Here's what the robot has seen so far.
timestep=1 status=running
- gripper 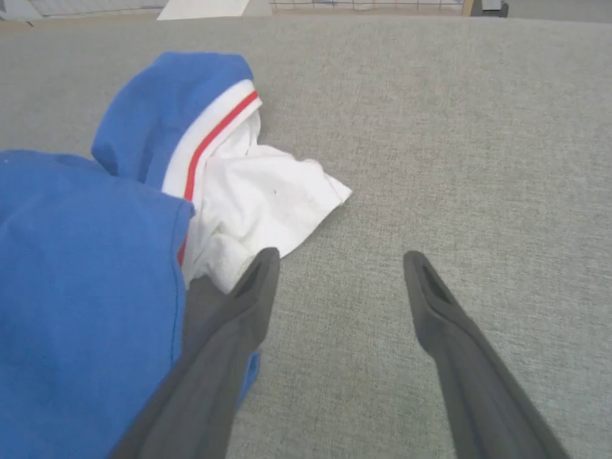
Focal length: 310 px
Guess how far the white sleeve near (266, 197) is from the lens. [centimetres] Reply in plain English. The white sleeve near (266, 197) sits about 17.4 cm away.
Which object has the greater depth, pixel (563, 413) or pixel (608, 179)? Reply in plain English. Pixel (608, 179), I'd say.
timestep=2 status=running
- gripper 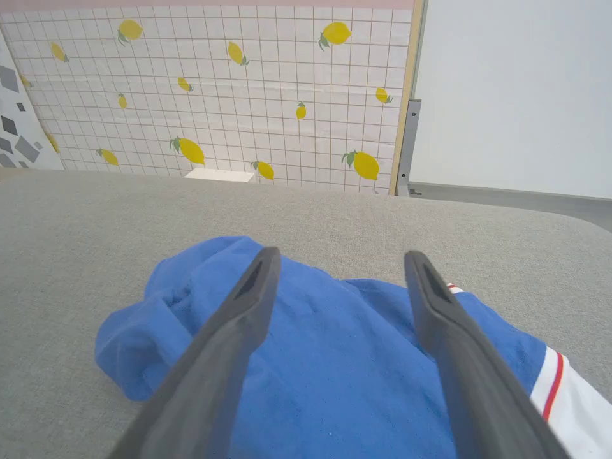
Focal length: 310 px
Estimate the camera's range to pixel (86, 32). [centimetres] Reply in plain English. I'd estimate 82.9 cm.
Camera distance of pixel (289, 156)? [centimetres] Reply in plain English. Roughly 89.3 cm from the viewpoint.
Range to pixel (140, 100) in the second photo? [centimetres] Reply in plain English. The camera is 90.7 cm from pixel (140, 100) in the second photo.
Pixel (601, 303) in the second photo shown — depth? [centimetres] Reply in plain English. Around 28.0 cm.
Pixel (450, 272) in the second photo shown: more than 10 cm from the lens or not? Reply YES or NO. YES
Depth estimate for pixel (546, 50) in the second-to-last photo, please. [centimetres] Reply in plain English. Maybe 19.3 cm.
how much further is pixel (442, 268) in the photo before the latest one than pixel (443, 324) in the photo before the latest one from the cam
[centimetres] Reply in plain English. About 7.7 cm.
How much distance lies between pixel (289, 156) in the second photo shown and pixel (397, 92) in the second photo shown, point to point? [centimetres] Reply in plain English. Somewhere around 33.3 cm.
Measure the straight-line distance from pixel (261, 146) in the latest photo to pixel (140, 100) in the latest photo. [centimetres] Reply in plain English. 36.5 cm
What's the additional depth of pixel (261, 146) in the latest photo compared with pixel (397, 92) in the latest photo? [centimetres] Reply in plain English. Around 16.4 cm, I think.
